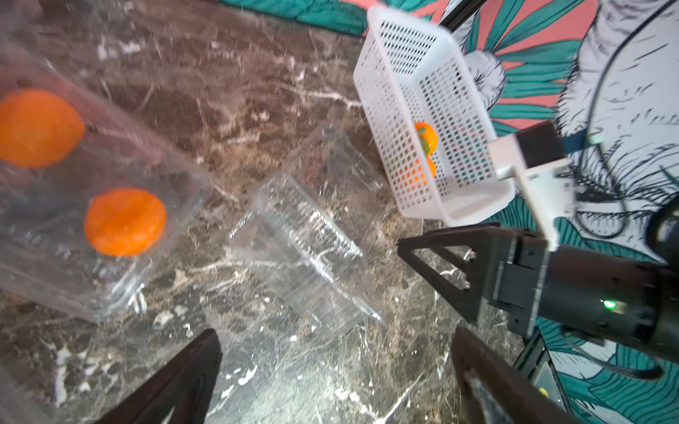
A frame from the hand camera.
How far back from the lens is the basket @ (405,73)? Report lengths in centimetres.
Roughly 53.8 centimetres from the viewpoint.

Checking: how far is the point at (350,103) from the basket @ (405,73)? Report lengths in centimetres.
That's roughly 19.0 centimetres.

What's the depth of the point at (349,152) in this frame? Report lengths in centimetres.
Its depth is about 41.1 centimetres.

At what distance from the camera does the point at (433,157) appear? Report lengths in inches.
Looks like 20.8 inches.

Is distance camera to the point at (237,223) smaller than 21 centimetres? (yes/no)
no

